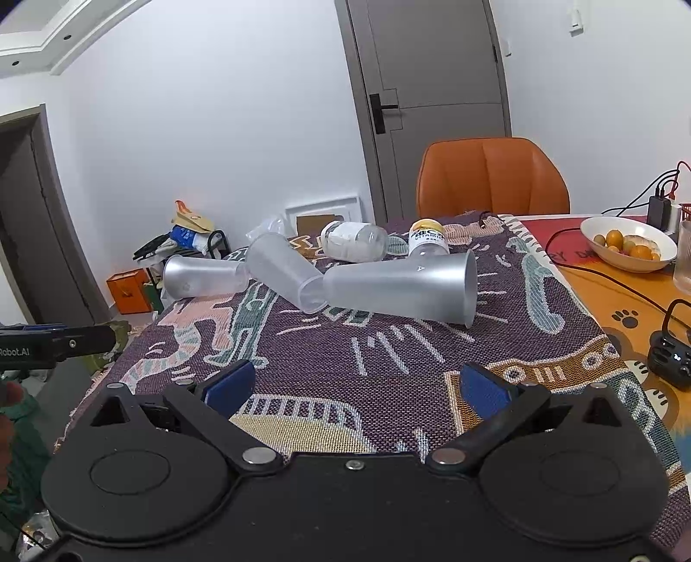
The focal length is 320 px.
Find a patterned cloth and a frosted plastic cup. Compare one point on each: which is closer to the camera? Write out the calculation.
Patterned cloth: pixel (353, 381), depth ~ 30.6 cm
Frosted plastic cup: pixel (272, 260), depth ~ 45.1 cm
Comparison: 30.6 < 45.1
Answer: patterned cloth
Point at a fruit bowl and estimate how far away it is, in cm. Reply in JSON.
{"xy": [596, 225], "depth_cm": 45.0}
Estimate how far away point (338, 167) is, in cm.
161.9
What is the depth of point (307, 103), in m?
1.478
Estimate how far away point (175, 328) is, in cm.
45.0
